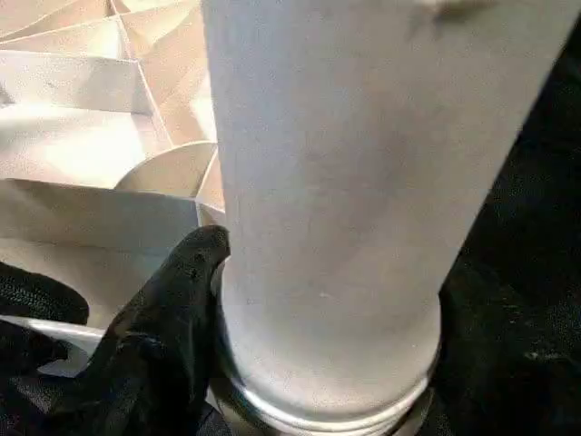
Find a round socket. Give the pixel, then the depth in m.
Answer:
(327,413), 0.075 m

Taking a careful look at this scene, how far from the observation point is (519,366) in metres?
0.064

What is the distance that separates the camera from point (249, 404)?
0.080m

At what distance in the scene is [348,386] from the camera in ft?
0.244

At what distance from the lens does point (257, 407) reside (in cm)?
7.9

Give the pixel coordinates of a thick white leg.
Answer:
(336, 182)

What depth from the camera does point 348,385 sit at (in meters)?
0.074

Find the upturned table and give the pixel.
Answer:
(83, 136)
